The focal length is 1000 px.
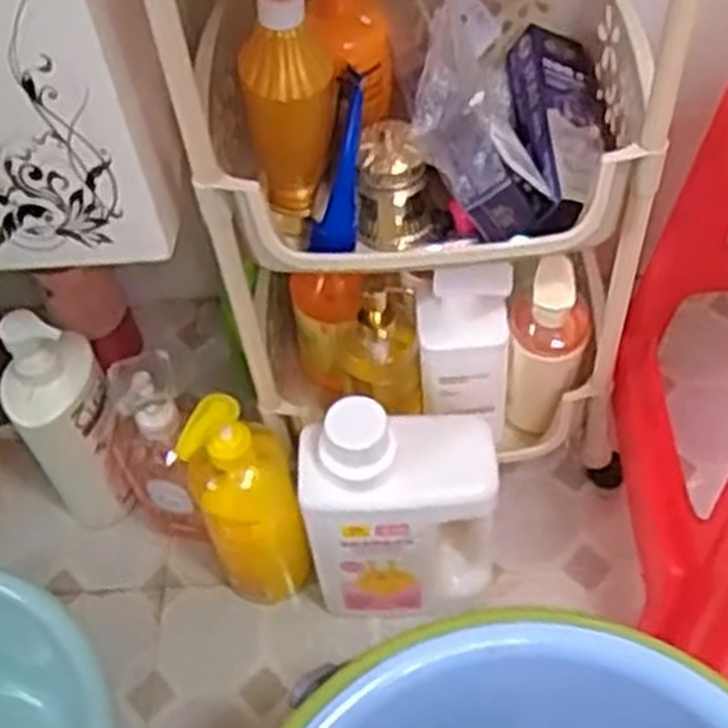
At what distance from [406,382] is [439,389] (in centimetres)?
4.3

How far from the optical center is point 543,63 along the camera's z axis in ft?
2.522

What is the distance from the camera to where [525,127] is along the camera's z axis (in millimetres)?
751

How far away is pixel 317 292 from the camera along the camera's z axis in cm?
92.3

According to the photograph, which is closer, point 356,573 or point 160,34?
point 160,34

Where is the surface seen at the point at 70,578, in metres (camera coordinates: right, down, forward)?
(-0.276, 0.201, 0.964)

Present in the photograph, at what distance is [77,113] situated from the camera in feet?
1.938

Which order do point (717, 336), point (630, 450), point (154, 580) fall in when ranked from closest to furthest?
point (630, 450), point (154, 580), point (717, 336)

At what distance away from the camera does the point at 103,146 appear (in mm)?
612

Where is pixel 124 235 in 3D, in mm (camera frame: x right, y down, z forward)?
(-162, -87, 675)

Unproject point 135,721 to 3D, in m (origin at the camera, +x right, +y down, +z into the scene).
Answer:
(-0.193, 0.301, 0.875)

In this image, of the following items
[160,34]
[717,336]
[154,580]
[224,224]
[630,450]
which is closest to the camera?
[160,34]

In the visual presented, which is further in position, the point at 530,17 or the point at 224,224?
the point at 530,17

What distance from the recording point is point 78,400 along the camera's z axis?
858 millimetres

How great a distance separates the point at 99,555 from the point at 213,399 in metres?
0.313

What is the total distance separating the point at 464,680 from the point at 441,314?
13.40 inches

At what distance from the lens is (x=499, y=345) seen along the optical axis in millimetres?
853

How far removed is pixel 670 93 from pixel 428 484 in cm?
32.8

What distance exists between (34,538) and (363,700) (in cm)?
49.7

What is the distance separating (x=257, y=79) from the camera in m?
0.654

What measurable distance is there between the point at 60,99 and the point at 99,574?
0.533 metres

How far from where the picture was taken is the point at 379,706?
0.573m

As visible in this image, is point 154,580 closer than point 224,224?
No
